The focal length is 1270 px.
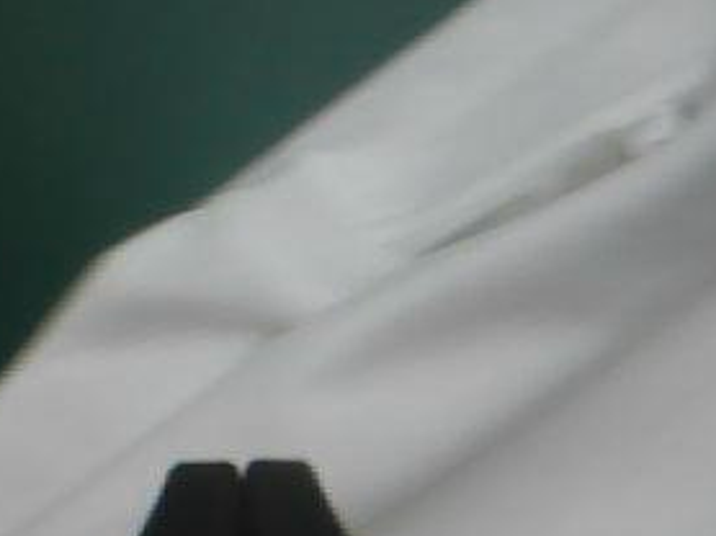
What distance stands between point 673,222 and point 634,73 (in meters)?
0.034

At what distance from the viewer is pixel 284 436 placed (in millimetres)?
271

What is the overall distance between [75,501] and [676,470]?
0.126 m

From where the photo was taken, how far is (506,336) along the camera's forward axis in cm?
27.0

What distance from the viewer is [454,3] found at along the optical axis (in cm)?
28.2

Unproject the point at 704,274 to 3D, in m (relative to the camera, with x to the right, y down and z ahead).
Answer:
(0.072, 0.001, 0.276)

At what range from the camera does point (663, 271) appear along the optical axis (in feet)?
0.890

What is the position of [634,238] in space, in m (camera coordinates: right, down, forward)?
(0.056, -0.006, 0.268)

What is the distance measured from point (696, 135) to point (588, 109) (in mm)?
23

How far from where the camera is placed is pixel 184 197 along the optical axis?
0.282 metres

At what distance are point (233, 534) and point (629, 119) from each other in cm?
19.3

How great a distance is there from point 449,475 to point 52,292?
0.315ft

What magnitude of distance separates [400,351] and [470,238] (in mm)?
28

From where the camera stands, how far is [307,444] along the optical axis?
270 mm

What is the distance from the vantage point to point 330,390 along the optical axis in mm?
270

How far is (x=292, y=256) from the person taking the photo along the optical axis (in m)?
0.279

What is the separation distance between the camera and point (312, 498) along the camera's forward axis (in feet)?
0.355

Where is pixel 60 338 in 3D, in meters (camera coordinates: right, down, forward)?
(-0.067, 0.016, 0.282)
